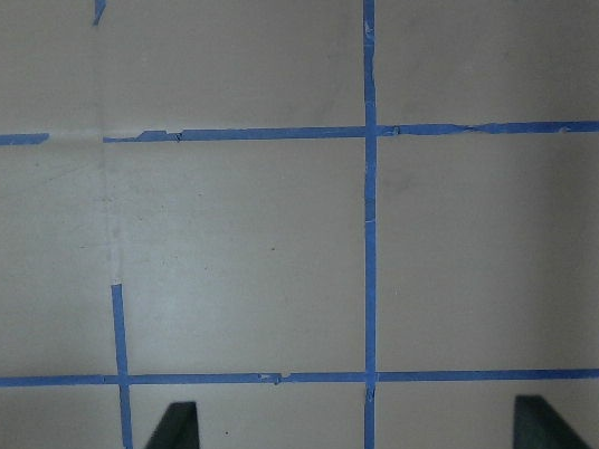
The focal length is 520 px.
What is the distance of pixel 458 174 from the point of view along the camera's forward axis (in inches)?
19.12

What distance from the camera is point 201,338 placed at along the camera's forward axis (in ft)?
1.700

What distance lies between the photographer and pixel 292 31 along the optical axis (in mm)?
475

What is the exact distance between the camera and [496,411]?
0.516 m

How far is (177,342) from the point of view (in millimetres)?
520

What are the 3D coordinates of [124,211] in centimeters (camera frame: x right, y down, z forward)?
(-16.8, -1.2, 50.4)

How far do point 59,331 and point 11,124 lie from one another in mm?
205

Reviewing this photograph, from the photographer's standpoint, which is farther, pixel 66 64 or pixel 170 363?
pixel 170 363

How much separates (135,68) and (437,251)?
0.332 m

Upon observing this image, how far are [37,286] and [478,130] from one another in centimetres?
45.1

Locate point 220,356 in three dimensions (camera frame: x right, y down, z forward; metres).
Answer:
(-0.078, 0.132, 0.520)

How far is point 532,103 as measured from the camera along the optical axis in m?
0.474

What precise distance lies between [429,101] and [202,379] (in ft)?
1.144

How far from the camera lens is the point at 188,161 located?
0.495 metres

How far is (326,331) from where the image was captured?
51.2cm

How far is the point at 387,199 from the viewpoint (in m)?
0.492

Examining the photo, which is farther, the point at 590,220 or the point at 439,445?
the point at 439,445

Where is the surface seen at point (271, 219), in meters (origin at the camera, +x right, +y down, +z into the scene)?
(-0.027, -0.005, 0.499)

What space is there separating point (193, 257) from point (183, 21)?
21.9 cm

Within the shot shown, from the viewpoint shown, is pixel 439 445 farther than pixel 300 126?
Yes

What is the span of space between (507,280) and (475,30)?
0.236 meters
